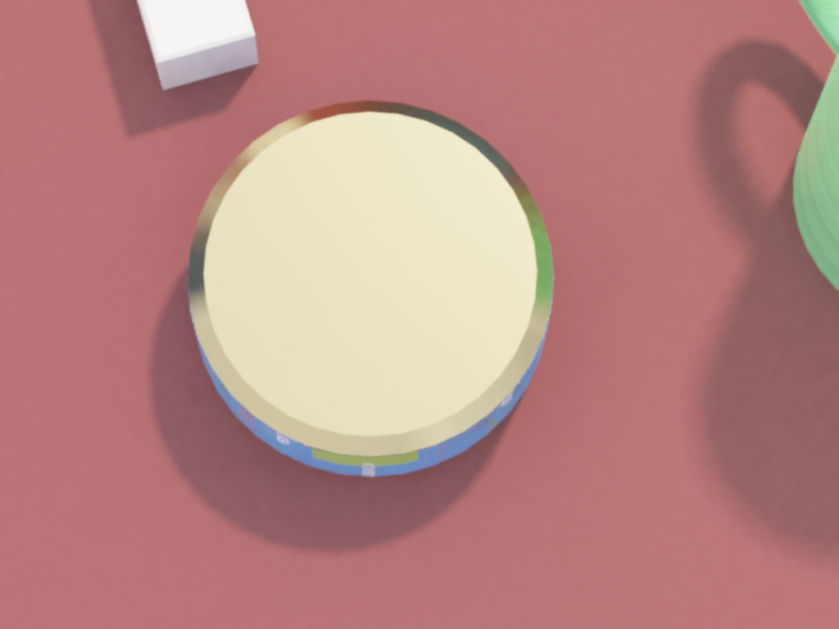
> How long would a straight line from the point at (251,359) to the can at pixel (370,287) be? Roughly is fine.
About 3 cm
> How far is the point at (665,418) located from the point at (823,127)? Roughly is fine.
About 9 cm
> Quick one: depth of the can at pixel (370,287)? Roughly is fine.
About 86 cm
